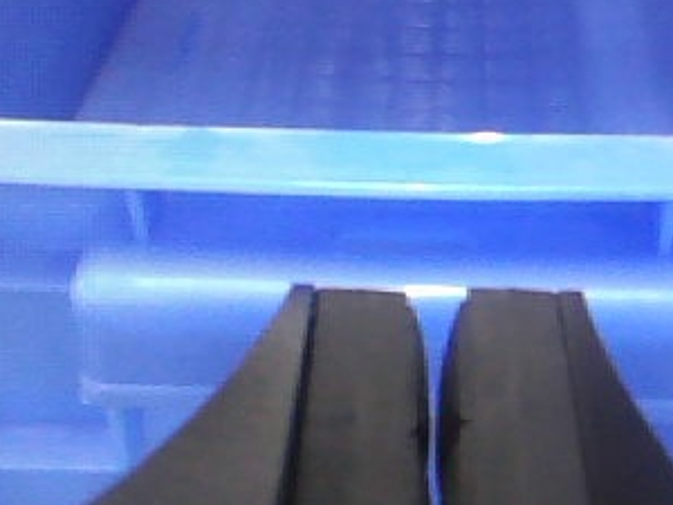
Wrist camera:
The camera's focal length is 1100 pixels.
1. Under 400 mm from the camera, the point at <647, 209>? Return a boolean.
true
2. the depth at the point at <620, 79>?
About 451 mm.
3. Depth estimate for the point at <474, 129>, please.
Estimated at 434 mm.
